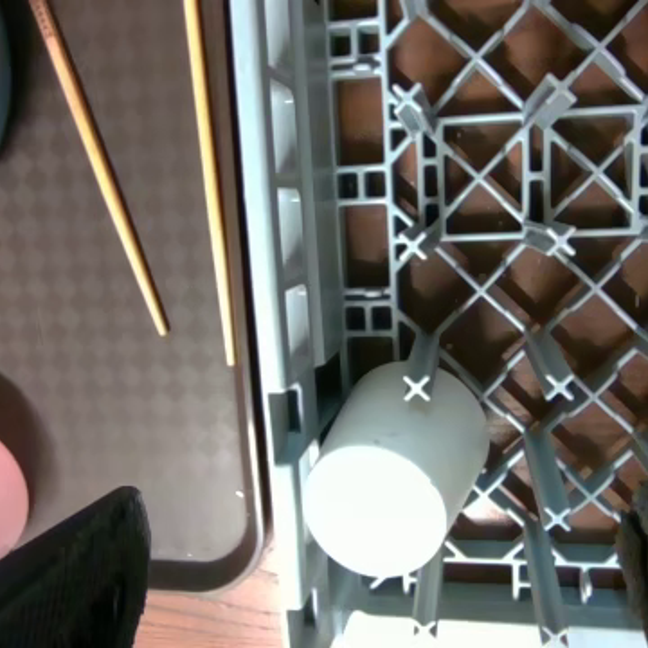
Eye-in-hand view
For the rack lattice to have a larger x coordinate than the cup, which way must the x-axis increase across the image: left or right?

Right.

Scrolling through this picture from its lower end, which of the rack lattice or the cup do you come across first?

The cup.

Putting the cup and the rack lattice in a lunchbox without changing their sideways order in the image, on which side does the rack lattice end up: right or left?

Right.

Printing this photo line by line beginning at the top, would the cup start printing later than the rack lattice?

Yes.

